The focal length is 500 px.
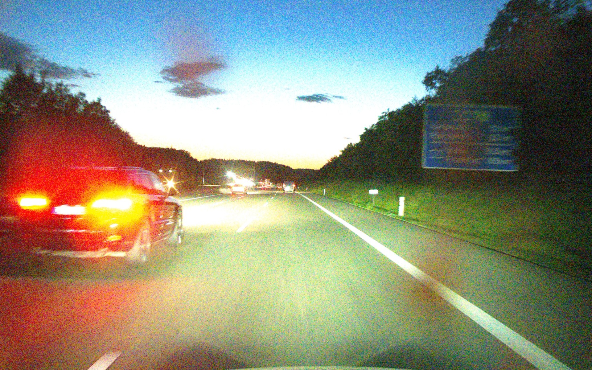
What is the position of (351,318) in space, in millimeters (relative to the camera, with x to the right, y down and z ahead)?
(586, 1506, 5764)

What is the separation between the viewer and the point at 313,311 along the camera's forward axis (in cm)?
599

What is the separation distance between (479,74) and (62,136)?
6810cm

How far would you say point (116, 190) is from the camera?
299 inches

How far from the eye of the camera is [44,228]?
223 inches

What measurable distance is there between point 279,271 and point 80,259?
3530 mm

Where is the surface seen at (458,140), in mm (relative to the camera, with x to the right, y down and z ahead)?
(7707, -1942, 24289)

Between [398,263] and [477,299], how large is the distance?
120 inches

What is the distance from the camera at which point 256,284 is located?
757 cm

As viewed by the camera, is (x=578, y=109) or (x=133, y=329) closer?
(x=133, y=329)

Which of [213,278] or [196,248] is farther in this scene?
[196,248]

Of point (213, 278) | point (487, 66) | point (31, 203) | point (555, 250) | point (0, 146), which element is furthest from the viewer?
point (0, 146)

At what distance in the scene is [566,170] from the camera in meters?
21.4

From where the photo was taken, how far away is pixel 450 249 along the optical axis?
1237cm

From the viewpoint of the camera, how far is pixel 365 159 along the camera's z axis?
74.0 m

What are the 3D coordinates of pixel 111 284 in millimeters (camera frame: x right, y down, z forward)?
(-2828, 1456, 7429)

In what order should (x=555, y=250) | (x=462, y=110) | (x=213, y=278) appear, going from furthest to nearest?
(x=462, y=110) → (x=555, y=250) → (x=213, y=278)

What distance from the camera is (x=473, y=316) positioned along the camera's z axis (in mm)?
5968

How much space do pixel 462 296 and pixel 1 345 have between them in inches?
221

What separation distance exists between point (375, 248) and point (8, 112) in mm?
71684

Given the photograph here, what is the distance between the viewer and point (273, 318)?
18.5ft

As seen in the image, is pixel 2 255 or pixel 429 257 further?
pixel 429 257

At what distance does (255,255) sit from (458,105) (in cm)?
2096
